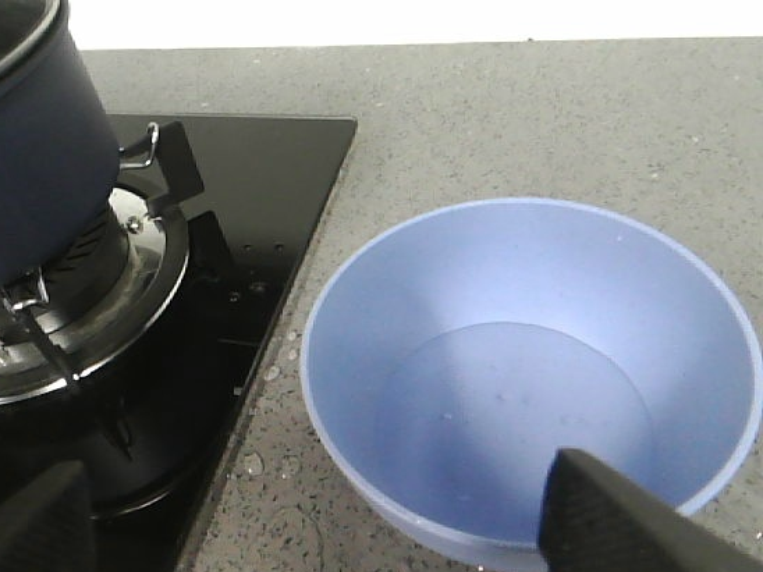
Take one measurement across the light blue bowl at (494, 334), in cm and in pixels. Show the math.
Real span: about 14.2 cm
Edge pixels: (329, 452), (732, 295)
Apparent span = sqrt((732 - 329)^2 + (452 - 295)^2) = 433 px
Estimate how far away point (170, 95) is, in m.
0.528
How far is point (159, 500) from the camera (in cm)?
29.1
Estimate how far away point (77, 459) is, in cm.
31.0
